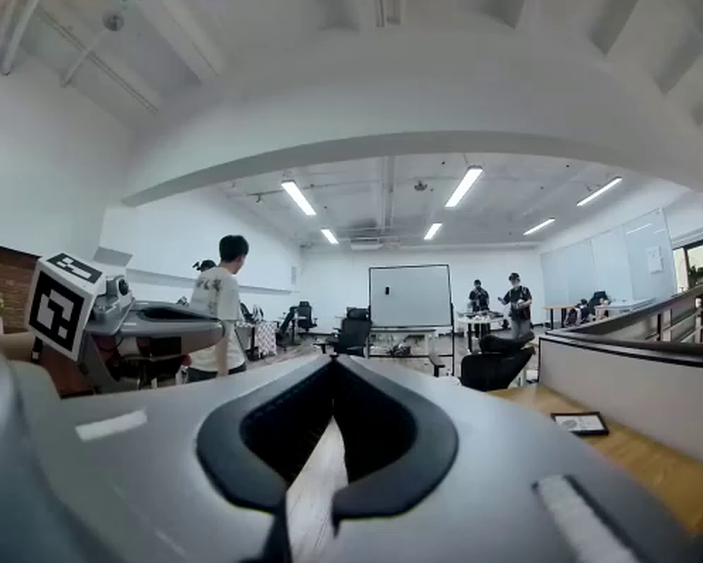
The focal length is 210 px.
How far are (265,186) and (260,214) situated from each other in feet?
3.640

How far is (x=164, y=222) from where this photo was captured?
7.675 feet

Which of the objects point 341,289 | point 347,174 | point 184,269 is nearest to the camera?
point 184,269

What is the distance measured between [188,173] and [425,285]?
3080 millimetres

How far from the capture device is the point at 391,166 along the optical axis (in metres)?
3.178

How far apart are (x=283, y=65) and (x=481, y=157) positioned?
10.815 feet

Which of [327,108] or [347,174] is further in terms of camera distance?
[347,174]

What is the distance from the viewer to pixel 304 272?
5.511 metres

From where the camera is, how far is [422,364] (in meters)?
3.744

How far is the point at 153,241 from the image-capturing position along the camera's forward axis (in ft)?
7.248

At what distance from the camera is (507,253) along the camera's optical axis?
5167mm

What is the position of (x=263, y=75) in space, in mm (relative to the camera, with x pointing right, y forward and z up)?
(-710, 1190, 1680)

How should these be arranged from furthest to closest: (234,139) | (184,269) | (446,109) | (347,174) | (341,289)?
(341,289)
(347,174)
(184,269)
(234,139)
(446,109)

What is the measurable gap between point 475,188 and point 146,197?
523.1cm

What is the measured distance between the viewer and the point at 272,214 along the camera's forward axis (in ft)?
14.462

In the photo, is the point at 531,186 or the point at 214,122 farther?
the point at 531,186

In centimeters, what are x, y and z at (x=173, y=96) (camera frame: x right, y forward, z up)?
(-191.5, 132.2, 193.6)

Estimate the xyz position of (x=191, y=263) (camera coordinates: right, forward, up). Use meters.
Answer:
(-2.496, 2.825, 0.222)

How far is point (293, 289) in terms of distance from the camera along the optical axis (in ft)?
17.873

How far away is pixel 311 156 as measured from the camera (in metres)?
1.207

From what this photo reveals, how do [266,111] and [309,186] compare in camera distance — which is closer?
[266,111]

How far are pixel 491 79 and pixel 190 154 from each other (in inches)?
91.86

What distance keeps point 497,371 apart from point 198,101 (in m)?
3.296
